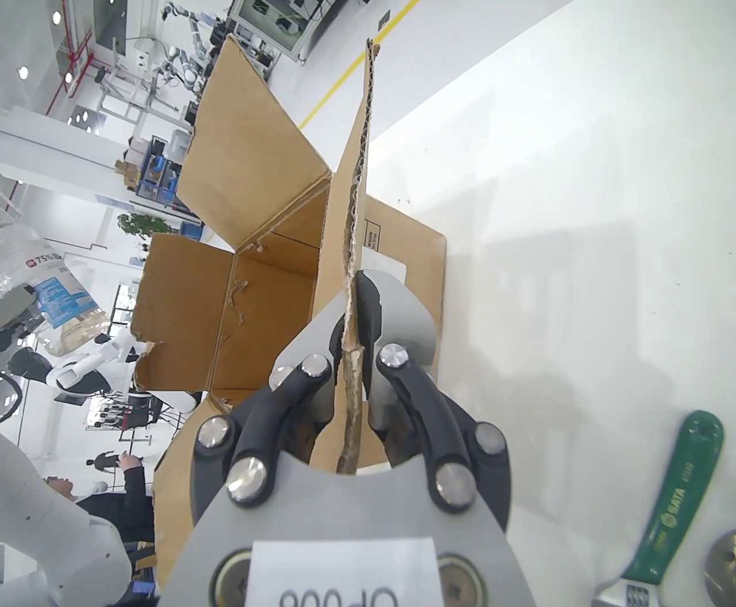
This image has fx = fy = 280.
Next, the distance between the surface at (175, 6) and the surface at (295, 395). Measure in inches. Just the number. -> 243.8
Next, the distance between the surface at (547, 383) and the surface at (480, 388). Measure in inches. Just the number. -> 2.3
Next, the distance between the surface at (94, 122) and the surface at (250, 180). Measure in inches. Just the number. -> 277.8
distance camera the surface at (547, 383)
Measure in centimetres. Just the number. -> 21.4
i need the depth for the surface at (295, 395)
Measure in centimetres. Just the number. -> 7.9
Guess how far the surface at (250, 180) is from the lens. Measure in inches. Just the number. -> 11.2
